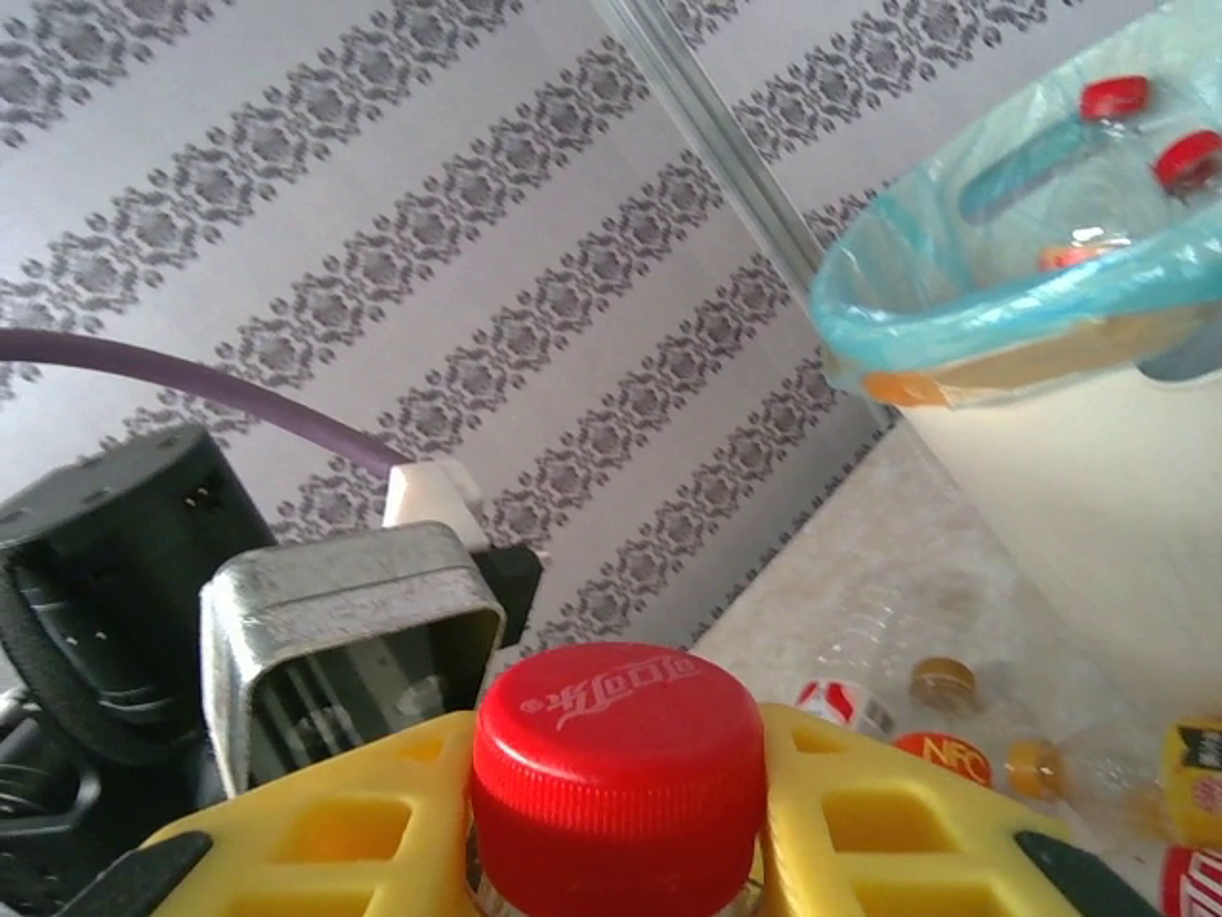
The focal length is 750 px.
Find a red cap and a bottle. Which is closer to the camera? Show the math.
Red cap: pixel (621, 778), depth ≈ 7.2 cm
Bottle: pixel (1138, 788), depth ≈ 35.1 cm
Depths: 7.2 < 35.1
Closer to the camera: red cap
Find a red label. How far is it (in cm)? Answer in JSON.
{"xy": [1190, 870], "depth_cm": 30.4}
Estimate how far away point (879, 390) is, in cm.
32.0
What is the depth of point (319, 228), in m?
0.666
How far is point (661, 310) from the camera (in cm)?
80.0
